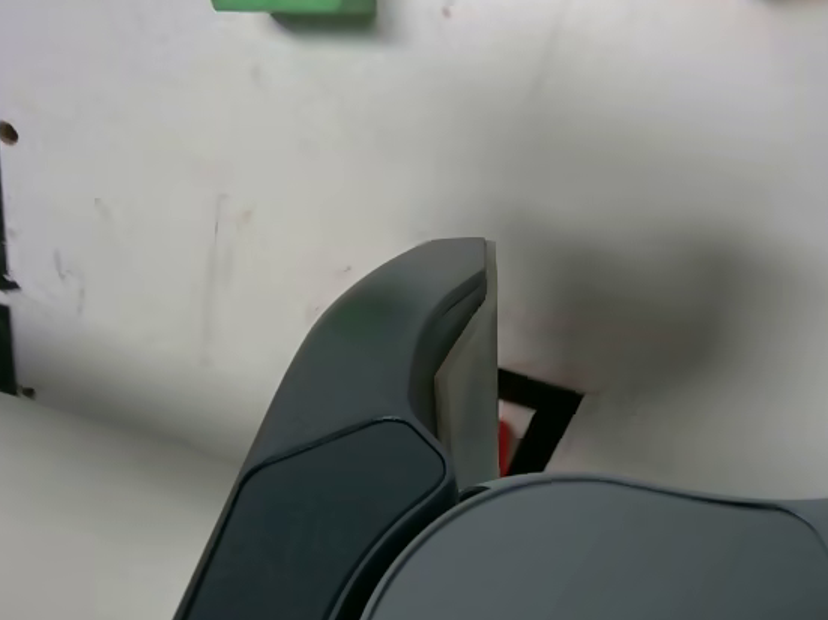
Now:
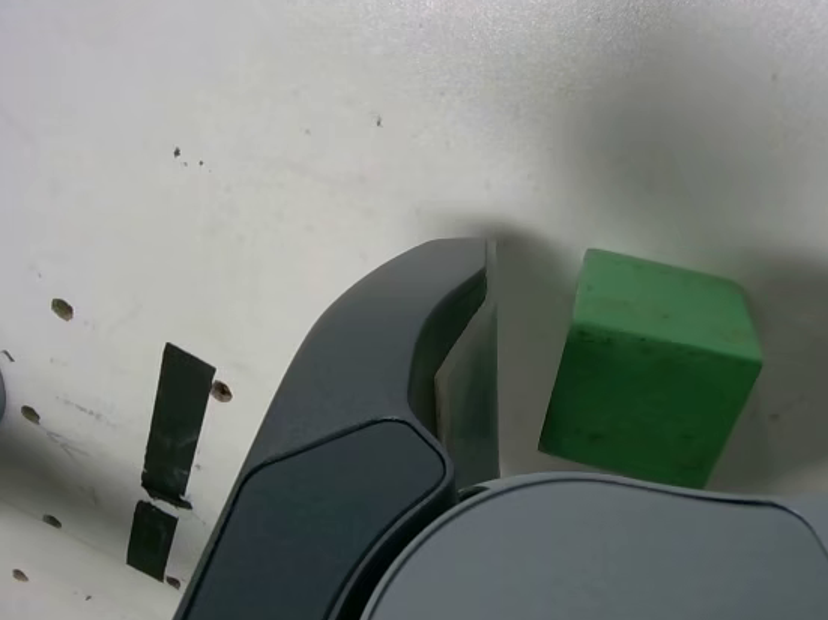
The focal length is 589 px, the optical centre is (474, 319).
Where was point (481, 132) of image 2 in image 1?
out of view
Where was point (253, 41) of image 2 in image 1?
out of view
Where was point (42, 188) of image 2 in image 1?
out of view
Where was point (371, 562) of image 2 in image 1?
on the gripper
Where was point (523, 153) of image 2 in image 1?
out of view
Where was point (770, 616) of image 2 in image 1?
on the gripper
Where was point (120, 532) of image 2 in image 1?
out of view
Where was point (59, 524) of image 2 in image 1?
out of view
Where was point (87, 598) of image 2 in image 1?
out of view
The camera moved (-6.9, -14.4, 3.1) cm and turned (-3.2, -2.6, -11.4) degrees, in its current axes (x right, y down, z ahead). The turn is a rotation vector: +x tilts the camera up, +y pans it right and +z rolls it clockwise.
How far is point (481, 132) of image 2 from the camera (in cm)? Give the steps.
Match in image 1: out of view, so can't triangulate
Depth: about 14.9 cm
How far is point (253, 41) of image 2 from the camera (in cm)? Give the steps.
Match in image 1: out of view, so can't triangulate
Depth: about 15.0 cm
